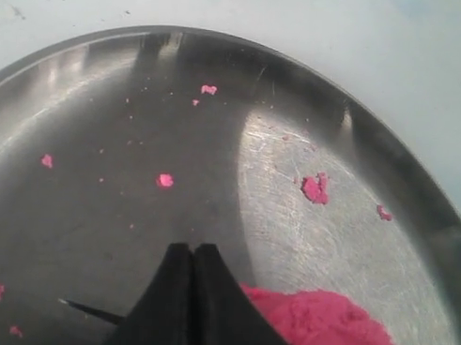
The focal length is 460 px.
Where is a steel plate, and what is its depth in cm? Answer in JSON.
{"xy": [79, 230], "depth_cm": 14.5}
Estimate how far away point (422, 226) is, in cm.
22.6
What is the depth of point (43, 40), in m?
0.170
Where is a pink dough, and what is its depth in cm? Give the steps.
Pixel: (315, 190)
Opposite edges: (314, 177), (315, 203)
Apparent size = √((315 - 314)² + (203 - 177)²) = 26 px
Real size ≈ 1.2 cm
Depth = focal length · real size / apparent size = 460 · 1.2 / 26 = 21.2 cm
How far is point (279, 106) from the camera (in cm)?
21.7
